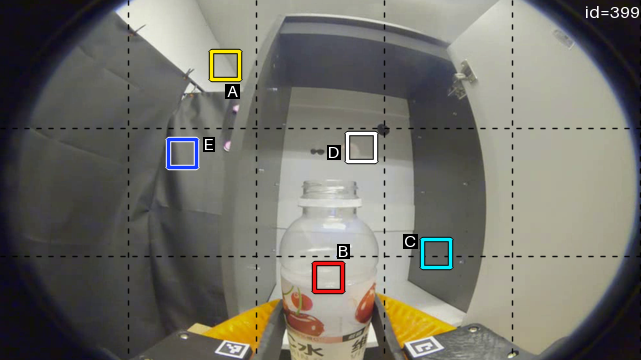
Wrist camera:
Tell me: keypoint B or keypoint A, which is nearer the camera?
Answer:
keypoint B
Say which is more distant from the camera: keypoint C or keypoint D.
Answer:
keypoint D
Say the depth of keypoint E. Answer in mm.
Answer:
974
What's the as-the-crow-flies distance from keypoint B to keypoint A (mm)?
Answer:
3007
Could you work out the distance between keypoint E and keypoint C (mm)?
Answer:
1242
